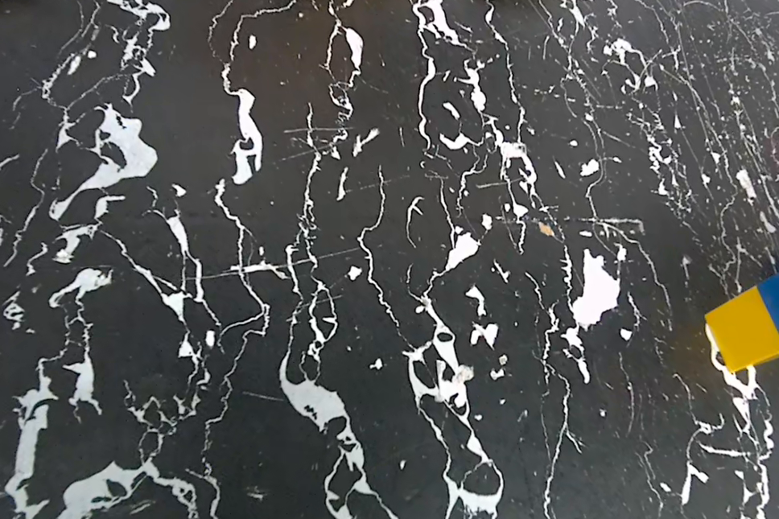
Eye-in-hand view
Input: How wide does the yellow brick at column 739, row 323 measure? I need it in millimetres.
Output: 31 mm
Input: what depth is the yellow brick at column 739, row 323 at
I need it in millimetres.
Output: 276 mm
